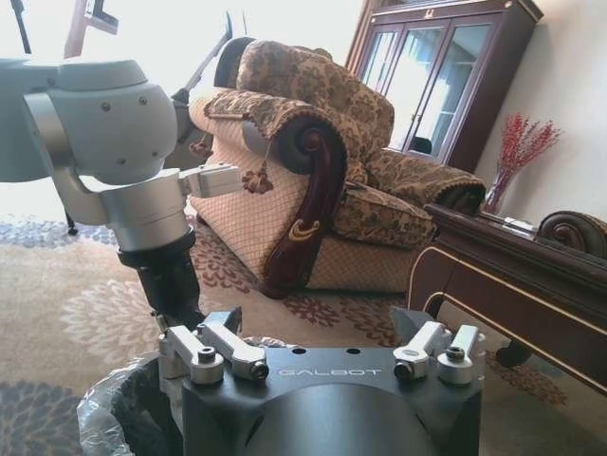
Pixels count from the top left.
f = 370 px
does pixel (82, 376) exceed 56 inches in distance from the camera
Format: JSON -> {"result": false}
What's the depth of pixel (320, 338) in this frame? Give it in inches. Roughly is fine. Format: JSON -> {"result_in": 46}
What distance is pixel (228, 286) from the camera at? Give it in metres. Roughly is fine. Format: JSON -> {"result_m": 1.32}
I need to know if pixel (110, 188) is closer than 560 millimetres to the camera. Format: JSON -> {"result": true}
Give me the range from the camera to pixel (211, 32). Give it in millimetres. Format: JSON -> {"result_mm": 3058}
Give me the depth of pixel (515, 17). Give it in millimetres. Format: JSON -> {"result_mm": 2739}
